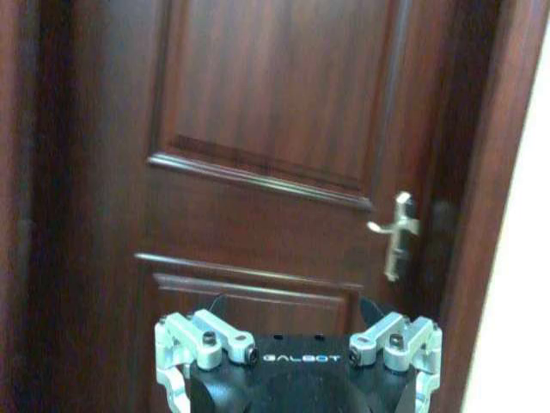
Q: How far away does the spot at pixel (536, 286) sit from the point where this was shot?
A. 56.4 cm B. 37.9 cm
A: A.
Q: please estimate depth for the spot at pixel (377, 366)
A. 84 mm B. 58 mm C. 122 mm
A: C.
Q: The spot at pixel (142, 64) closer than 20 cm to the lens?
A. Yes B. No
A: B.
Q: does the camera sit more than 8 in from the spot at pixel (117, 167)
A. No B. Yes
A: B.
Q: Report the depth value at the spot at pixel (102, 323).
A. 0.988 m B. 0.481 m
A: B.
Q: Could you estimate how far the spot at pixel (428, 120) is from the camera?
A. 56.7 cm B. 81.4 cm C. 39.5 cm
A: A.
